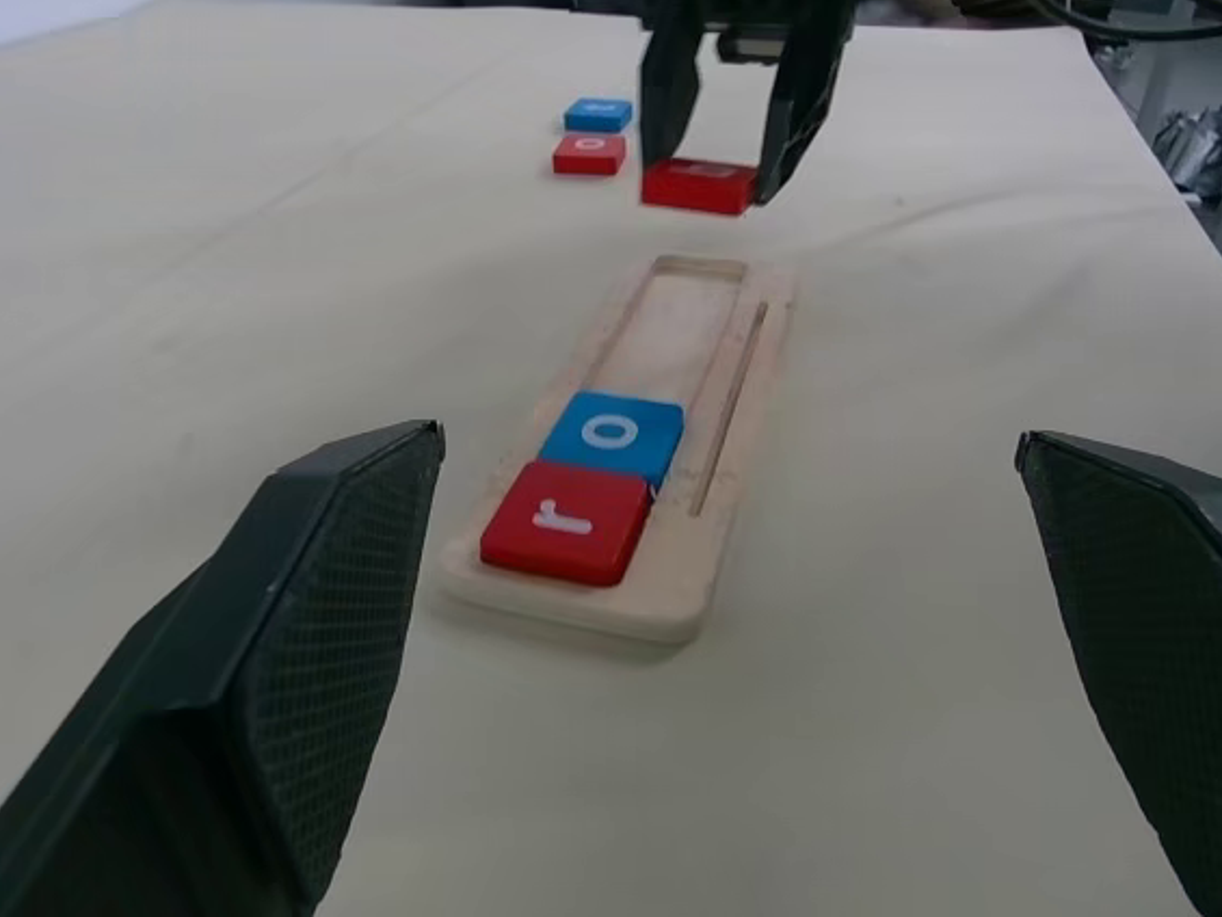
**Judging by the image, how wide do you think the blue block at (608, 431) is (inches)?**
around 1.1 in

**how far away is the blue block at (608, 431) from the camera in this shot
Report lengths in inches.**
around 8.0 in

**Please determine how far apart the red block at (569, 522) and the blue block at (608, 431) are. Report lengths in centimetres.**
around 3.2 cm

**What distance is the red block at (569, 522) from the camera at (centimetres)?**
around 17.8 cm

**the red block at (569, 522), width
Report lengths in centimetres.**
around 3.0 cm

